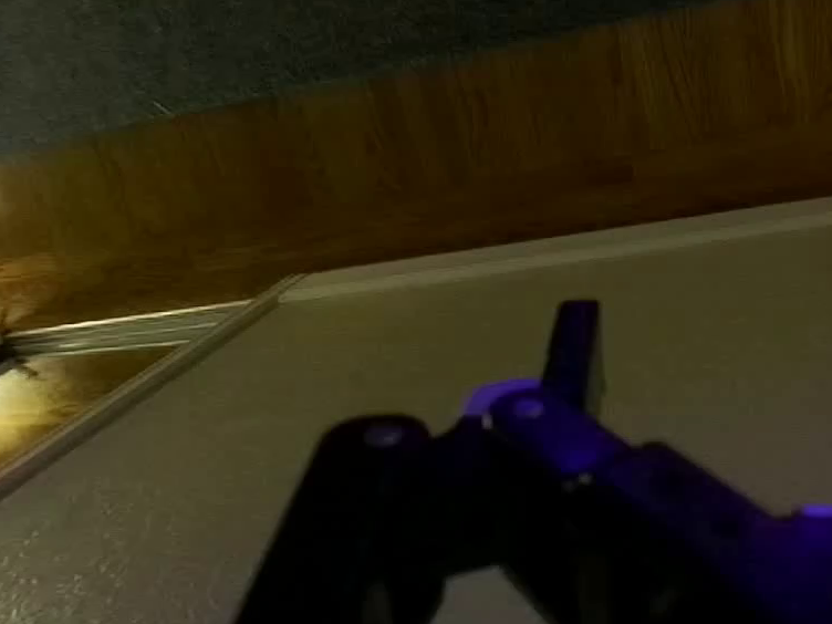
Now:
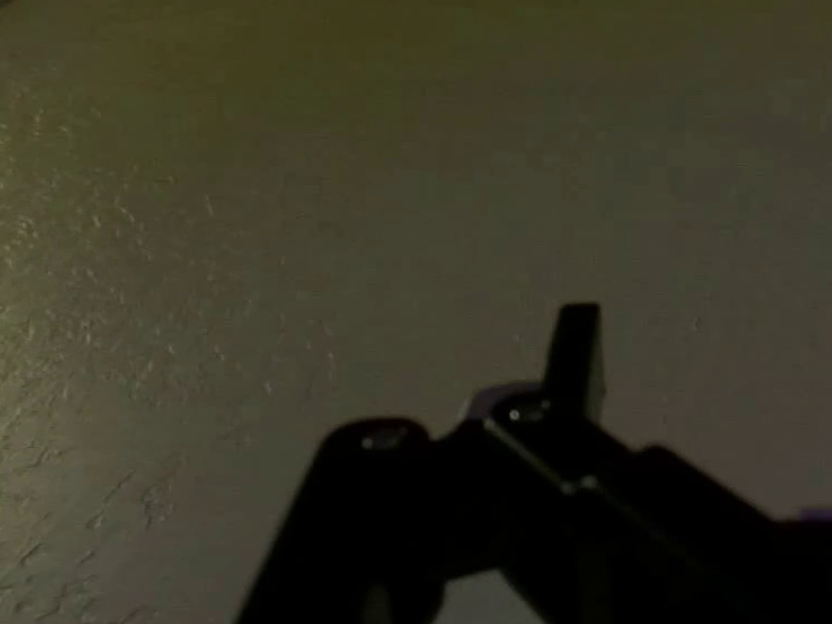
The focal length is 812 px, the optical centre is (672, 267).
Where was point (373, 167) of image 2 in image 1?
hidden
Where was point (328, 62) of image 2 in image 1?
hidden
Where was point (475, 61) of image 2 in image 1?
hidden
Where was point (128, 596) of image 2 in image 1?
out of view
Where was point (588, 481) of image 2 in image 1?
on the gripper
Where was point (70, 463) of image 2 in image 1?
out of view
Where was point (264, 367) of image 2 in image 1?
out of view
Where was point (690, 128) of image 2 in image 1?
hidden
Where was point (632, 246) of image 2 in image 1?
hidden
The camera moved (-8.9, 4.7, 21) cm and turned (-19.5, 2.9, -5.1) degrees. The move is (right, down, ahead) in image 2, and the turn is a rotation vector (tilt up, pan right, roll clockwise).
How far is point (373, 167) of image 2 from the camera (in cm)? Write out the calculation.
Same point in image 1: hidden, so can't triangulate
Estimated depth ≈ 60.4 cm
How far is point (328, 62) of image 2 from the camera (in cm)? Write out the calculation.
Same point in image 1: hidden, so can't triangulate
Estimated depth ≈ 76.4 cm
